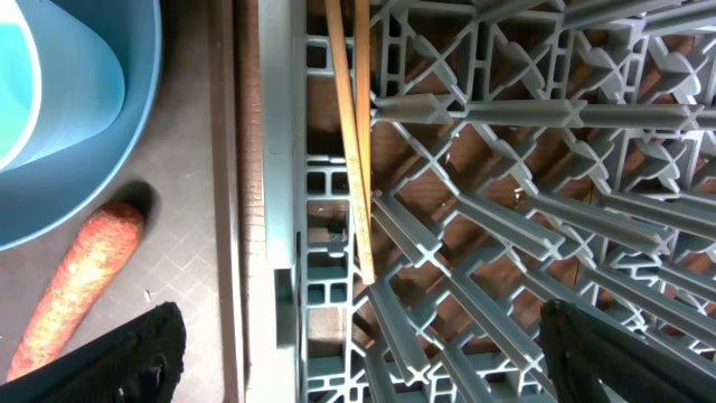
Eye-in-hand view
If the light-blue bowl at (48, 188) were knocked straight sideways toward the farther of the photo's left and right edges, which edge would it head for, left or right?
right
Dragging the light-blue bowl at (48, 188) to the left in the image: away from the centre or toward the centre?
away from the centre
